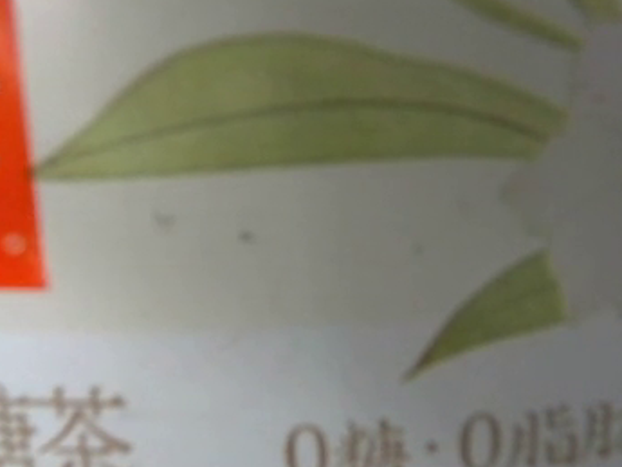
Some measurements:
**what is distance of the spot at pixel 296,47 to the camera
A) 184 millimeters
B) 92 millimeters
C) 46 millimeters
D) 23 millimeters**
C) 46 millimeters

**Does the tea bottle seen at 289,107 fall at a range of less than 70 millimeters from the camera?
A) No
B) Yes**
B) Yes

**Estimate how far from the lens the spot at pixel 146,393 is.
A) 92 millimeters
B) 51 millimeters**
B) 51 millimeters

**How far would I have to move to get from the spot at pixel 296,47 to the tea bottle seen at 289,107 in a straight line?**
4 millimeters

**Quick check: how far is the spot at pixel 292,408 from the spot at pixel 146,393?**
10 millimeters

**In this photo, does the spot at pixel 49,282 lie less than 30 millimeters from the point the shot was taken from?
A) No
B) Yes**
A) No

